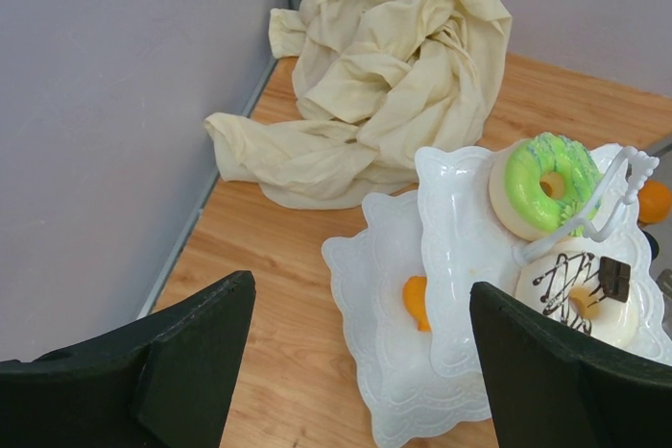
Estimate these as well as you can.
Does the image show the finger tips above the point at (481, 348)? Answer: yes
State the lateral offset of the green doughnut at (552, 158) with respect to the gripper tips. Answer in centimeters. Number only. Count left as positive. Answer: -11.2
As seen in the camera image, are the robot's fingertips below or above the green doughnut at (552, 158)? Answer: below
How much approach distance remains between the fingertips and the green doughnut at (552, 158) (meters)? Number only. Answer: 0.115
